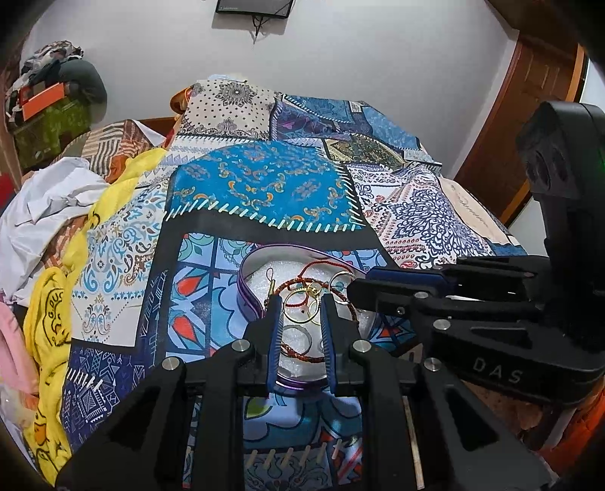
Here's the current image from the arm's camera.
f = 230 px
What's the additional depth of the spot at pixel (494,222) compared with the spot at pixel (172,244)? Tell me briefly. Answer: 17.7 cm, approximately.
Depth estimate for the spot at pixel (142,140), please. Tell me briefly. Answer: Estimated at 65.7 cm.
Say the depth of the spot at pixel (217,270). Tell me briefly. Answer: 17.3 cm from the camera.
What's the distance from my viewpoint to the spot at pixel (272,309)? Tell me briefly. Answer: It's 10.7 cm away.
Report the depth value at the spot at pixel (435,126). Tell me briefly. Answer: Roughly 156.0 cm.
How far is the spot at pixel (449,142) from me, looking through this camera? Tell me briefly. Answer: Around 170.7 cm.
